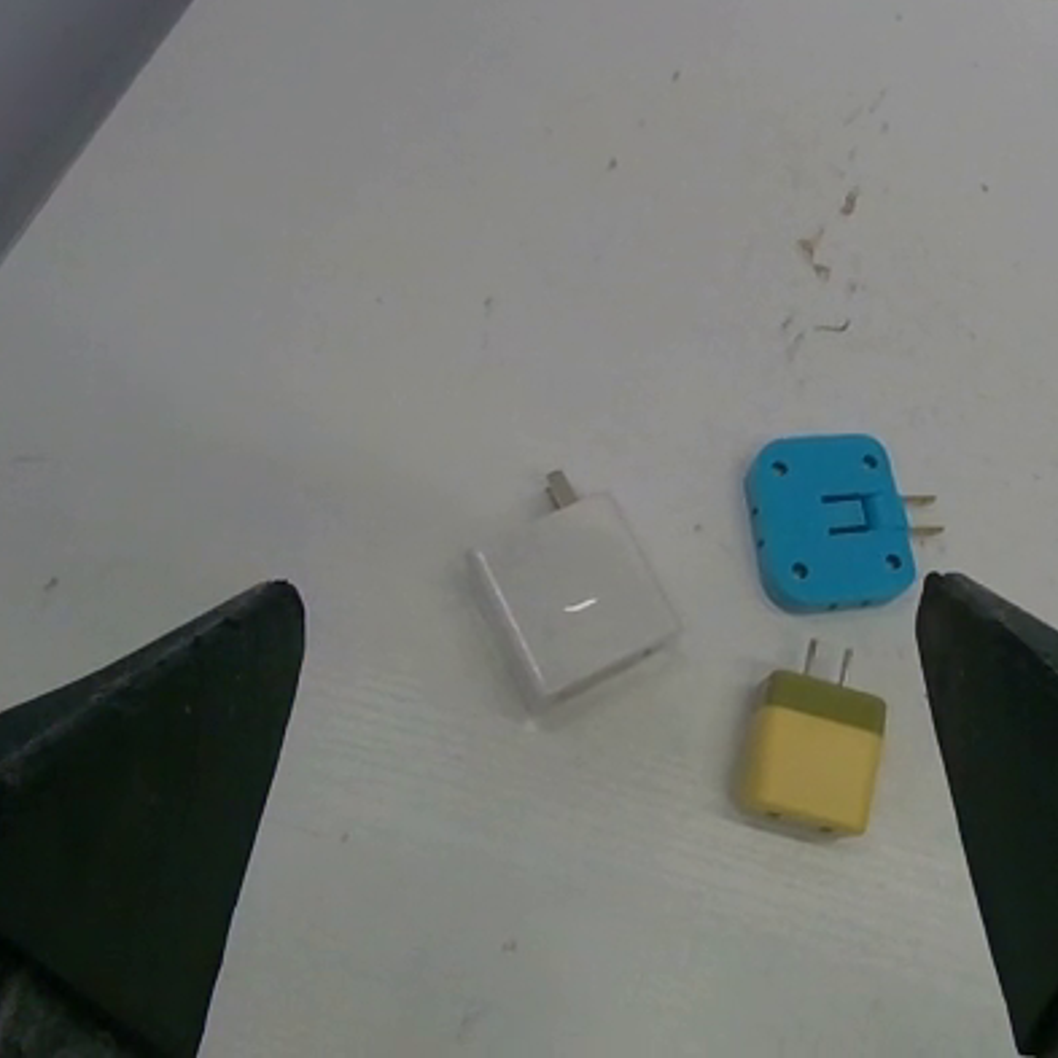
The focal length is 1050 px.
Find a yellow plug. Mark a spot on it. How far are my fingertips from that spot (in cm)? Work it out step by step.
Where the fingertips would meet: at (613, 594), depth ≈ 14.8 cm
Yellow plug: at (811, 749), depth ≈ 33.6 cm
Ahead = object depth − fingertip depth = 33.6 − 14.8 = 18.8 cm
Right of the fingertips ≈ 5.3 cm
Down from the fingertips ≈ 8.1 cm
Straight-line distance = √(ahead² + right² + down²) = √(18.8² + 5.3² + 8.1²) = 21.1 cm
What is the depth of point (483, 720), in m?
0.348
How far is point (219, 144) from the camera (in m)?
0.434
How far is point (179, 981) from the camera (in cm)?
10.7
